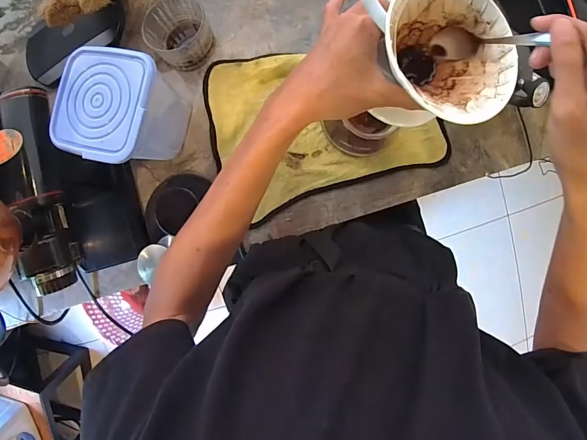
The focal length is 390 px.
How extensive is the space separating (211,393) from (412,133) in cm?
42.9

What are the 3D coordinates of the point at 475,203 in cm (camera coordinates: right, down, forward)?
(72.5, -6.6, 143.6)

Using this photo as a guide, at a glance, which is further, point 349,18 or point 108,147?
point 108,147

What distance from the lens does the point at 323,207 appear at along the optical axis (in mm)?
529

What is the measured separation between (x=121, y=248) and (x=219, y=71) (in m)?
0.280

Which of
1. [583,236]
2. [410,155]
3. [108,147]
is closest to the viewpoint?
[583,236]

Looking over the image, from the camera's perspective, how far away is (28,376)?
4.631ft

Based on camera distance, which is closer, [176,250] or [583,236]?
[583,236]

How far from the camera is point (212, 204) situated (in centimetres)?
33.3

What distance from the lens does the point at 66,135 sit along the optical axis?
329 millimetres

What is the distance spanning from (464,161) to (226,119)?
13.56 inches

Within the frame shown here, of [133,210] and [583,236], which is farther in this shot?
[133,210]

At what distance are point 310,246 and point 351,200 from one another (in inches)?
4.31

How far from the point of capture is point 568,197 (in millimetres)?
231

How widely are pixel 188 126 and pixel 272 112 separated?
260mm

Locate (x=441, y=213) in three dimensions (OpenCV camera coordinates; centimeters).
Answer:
(56.1, -2.5, 140.9)

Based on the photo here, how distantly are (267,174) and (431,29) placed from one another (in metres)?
0.183

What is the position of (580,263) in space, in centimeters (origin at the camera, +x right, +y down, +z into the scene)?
(23.1, 3.6, 25.2)

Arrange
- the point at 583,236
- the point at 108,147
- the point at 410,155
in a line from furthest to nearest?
1. the point at 410,155
2. the point at 108,147
3. the point at 583,236

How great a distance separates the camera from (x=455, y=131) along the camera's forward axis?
521 mm

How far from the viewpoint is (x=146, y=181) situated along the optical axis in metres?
0.525

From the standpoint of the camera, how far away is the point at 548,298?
312 mm

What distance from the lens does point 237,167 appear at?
0.315 meters
